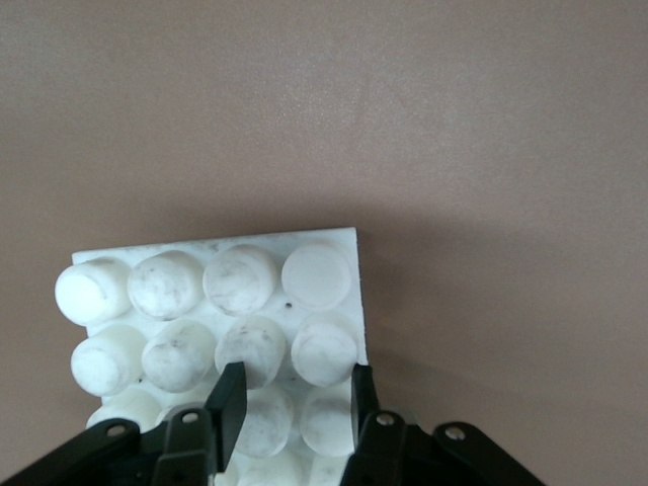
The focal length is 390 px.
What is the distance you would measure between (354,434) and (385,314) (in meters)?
0.05

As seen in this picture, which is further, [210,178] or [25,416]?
[25,416]

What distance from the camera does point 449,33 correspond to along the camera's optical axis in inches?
5.85

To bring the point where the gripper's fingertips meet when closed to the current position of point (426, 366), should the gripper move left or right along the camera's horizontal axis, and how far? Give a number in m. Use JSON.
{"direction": "right", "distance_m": 0.055}

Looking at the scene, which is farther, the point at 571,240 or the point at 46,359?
the point at 46,359

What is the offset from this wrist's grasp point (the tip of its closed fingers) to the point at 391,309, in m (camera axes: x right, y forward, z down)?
(0.039, 0.005, -0.032)

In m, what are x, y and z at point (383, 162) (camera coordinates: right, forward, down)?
(0.023, 0.158, -0.033)

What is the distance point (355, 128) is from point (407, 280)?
2.63 inches

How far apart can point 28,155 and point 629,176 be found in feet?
0.82

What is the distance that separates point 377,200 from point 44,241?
149mm

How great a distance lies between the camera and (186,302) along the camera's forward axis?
0.15 meters

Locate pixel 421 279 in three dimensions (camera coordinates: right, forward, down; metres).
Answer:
(0.040, 0.165, 0.015)

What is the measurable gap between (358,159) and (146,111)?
0.09 meters

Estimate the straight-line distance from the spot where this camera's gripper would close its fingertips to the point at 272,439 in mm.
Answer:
23

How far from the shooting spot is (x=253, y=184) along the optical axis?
0.16m

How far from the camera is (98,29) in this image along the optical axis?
15.7cm

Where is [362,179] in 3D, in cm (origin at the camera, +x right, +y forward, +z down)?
(1.5, 16.0, -2.6)

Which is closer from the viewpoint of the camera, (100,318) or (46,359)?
(100,318)

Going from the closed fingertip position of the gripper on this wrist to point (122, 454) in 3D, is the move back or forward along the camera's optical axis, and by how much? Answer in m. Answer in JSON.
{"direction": "back", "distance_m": 0.061}

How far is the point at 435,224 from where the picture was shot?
0.16 metres

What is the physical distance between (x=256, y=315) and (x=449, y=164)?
0.10 m

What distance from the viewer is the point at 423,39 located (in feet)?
0.49

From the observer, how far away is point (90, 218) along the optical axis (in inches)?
6.72

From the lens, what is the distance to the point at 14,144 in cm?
16.8

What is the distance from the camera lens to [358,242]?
6.52 inches
